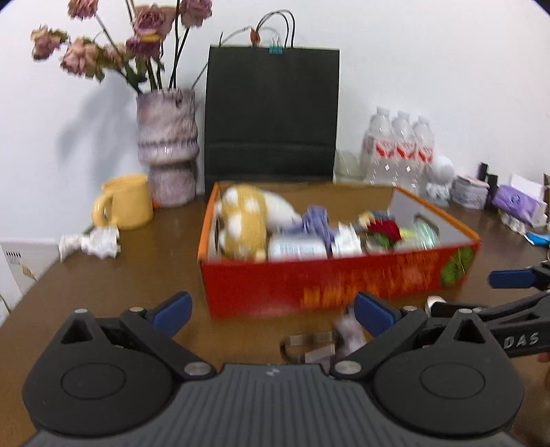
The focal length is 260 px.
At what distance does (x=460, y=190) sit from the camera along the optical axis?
61.3cm

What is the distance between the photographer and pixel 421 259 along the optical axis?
234mm

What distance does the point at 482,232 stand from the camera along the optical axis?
44.5cm

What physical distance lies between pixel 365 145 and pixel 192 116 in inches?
16.10

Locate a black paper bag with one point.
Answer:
(271, 113)

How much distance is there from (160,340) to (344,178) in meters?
0.561

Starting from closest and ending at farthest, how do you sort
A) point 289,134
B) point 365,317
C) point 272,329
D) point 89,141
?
point 365,317 < point 272,329 < point 289,134 < point 89,141

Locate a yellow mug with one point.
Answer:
(125, 201)

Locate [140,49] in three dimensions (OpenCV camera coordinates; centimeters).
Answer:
(-21.5, -29.2, 29.5)

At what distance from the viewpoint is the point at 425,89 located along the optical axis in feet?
1.728

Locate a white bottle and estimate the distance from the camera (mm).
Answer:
[298,248], 274 mm

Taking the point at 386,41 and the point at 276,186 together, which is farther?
the point at 386,41

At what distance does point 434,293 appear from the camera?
26.7 cm

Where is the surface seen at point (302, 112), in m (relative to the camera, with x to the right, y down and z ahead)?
(0.054, -0.224, 0.448)

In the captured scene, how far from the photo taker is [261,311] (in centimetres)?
23.4

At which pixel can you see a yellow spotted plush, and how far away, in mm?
[244,220], 313 mm

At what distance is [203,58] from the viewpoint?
0.475 meters

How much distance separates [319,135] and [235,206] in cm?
24.7

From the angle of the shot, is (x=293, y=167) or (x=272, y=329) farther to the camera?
(x=293, y=167)

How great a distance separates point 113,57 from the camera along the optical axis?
0.329 metres

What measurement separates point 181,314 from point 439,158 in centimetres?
70.5
